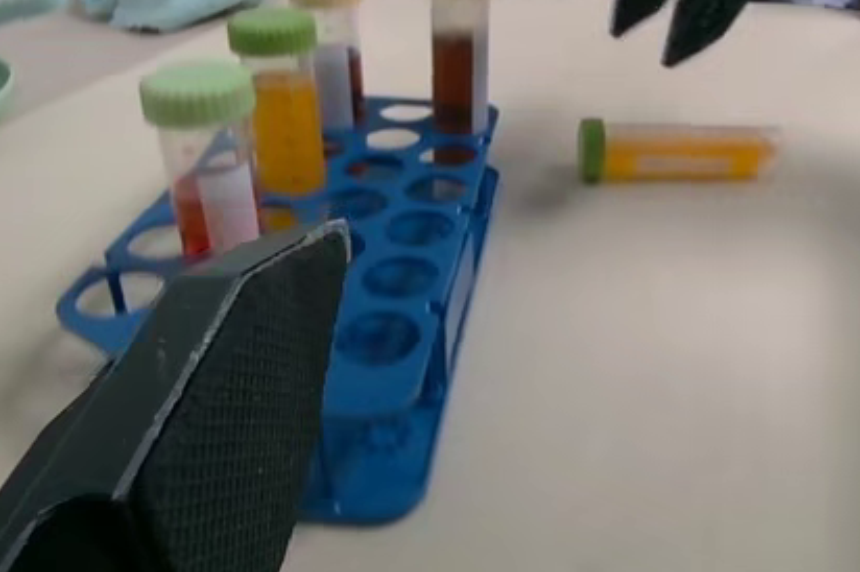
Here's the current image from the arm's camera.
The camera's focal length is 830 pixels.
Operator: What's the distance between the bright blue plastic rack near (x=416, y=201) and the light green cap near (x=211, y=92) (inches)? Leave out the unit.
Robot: 4.3
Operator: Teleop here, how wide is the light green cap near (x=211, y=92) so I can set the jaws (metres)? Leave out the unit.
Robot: 0.032
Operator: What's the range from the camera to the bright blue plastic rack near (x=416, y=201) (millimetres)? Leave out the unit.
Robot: 348
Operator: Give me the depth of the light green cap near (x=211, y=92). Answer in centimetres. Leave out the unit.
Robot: 25.6
